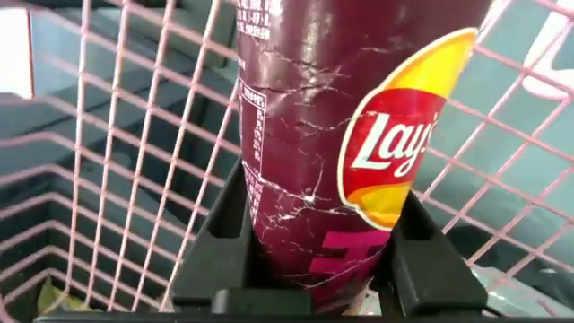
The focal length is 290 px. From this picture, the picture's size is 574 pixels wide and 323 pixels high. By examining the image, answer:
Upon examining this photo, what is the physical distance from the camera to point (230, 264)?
73 millimetres

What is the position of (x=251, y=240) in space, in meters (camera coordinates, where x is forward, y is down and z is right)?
(0.081, 0.021, -0.009)

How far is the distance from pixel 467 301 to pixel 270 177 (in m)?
0.05

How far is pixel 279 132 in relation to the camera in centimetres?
6.0

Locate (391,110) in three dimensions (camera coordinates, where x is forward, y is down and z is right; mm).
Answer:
(54, -10, 20)

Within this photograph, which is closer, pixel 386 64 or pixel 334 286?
pixel 386 64

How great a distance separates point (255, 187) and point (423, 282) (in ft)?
0.15

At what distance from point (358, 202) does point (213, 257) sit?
0.128ft

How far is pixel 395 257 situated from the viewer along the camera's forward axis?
79 mm

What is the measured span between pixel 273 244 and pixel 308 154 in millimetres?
29

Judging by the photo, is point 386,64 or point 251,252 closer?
point 386,64

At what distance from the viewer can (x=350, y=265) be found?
7.8 centimetres

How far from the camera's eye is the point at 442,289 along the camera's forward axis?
69mm

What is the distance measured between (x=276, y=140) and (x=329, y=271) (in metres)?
0.04

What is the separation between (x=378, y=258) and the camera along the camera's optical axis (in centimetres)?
8.5

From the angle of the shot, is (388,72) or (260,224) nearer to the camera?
(388,72)

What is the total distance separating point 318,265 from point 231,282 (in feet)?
0.07

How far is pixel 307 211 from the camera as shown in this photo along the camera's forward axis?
67mm

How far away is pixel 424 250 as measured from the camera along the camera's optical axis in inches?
3.08

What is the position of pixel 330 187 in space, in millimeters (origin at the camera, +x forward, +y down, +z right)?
(63, 5, 10)

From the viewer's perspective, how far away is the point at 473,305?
2.62 inches
